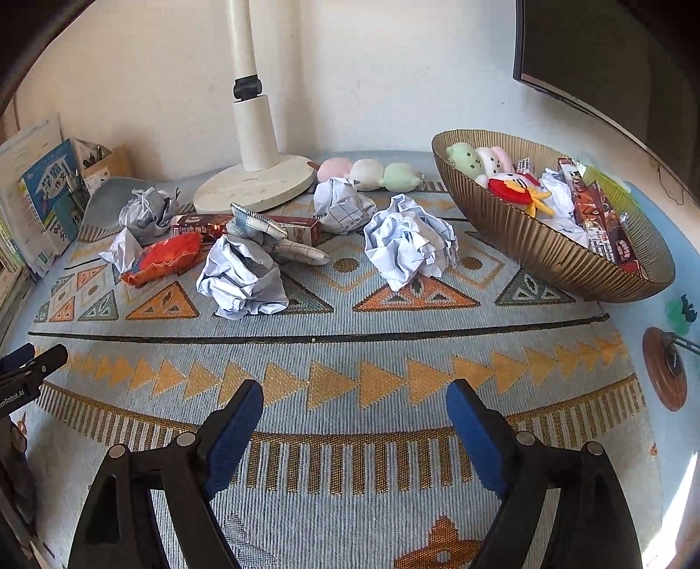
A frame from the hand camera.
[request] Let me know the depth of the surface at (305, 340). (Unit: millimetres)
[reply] Depth: 160 millimeters.
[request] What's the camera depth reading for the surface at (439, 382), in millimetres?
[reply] Somewhere near 139 millimeters.
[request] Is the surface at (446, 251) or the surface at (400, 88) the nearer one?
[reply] The surface at (446, 251), I think.
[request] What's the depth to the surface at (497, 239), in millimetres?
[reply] It's about 159 millimeters away.
